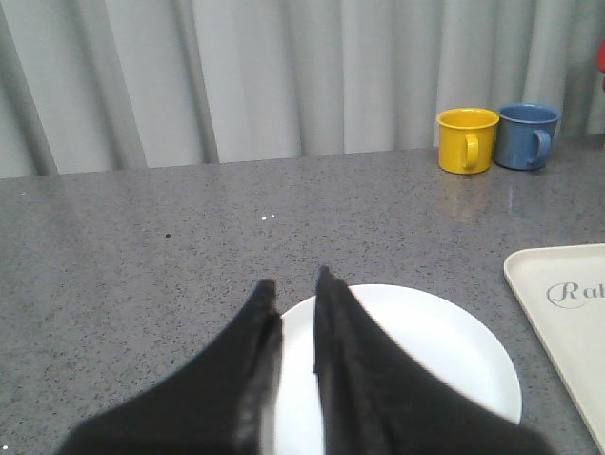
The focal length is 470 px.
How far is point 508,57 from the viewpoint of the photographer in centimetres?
65.2

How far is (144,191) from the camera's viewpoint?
66.6 cm

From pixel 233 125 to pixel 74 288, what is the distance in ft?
1.09

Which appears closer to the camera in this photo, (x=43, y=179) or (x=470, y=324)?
(x=470, y=324)

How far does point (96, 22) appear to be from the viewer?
25.12 inches

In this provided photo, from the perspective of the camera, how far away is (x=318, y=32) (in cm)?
64.0

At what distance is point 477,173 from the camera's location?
0.62 metres

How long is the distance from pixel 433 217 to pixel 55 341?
39.7cm

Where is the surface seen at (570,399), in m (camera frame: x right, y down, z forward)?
(0.180, 0.115, 0.322)

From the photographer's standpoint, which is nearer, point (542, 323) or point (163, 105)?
point (542, 323)

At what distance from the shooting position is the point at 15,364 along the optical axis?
1.307 ft

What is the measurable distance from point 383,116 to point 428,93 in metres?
0.07

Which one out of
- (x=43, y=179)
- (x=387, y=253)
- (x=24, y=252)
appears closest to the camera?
(x=387, y=253)

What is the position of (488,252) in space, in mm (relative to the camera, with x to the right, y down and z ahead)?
(185, 24, 468)

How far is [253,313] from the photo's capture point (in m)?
0.10

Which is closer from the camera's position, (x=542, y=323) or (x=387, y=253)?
(x=542, y=323)

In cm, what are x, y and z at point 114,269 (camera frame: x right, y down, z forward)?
(-20.0, 4.4, 50.4)

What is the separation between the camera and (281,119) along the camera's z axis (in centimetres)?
69.3

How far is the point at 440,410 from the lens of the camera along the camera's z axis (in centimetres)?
6.7

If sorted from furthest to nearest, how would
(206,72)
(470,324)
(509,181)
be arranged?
(206,72) → (509,181) → (470,324)

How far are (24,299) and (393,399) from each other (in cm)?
50.1

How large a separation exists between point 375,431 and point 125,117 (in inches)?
28.62

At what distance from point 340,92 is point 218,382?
652 mm
